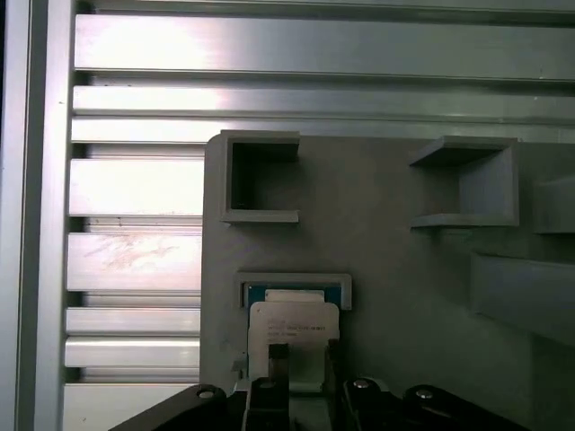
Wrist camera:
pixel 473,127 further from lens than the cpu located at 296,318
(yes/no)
yes
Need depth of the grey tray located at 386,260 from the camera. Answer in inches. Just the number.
7.4
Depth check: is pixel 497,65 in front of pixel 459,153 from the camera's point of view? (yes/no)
no
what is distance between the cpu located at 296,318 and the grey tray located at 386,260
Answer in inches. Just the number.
2.2
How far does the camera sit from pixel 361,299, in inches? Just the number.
7.3
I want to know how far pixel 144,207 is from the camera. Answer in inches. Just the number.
7.5
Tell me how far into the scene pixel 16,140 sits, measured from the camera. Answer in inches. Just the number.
7.5
